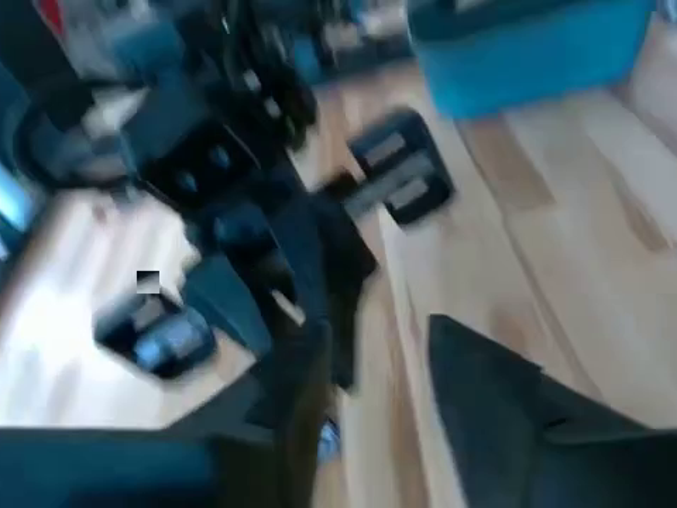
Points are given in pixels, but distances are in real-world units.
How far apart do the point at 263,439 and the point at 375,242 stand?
0.314 m

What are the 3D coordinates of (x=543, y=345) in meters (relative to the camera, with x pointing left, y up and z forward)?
(-0.119, -0.053, 0.263)

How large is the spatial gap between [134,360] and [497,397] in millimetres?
203

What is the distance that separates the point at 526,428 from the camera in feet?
0.200

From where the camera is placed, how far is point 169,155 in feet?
0.614

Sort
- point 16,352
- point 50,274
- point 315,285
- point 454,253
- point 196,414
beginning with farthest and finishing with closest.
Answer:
1. point 50,274
2. point 16,352
3. point 454,253
4. point 315,285
5. point 196,414

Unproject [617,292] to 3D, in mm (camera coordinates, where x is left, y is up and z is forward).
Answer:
(-167, -23, 271)

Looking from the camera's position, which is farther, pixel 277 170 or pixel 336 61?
pixel 336 61

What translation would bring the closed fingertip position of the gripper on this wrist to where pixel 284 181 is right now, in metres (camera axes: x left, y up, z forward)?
(0.036, 0.053, 0.101)

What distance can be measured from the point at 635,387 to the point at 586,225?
12.0 cm

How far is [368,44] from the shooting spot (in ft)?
1.922

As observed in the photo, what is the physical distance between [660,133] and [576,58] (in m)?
0.094

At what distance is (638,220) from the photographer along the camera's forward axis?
0.300m

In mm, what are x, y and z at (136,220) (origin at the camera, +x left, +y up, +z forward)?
(222, 36, 502)

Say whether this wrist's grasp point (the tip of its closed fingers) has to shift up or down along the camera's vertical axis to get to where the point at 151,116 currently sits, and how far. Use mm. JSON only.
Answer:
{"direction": "up", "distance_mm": 78}

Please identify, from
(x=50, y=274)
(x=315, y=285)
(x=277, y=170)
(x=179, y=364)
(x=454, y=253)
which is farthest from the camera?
(x=50, y=274)

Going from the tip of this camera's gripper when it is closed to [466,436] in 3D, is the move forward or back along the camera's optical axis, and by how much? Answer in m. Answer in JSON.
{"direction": "back", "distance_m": 0.028}

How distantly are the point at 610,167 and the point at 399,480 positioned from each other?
272 mm

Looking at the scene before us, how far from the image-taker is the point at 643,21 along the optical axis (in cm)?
36.0

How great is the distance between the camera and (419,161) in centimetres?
21.2

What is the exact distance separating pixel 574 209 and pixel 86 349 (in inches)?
15.84

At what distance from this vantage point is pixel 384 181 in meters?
0.215

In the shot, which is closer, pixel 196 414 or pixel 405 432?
pixel 196 414

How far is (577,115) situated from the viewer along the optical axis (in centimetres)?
39.2

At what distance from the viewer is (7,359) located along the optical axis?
1.337 feet

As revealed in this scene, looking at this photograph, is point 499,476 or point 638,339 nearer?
point 499,476

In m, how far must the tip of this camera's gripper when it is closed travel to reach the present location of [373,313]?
0.209
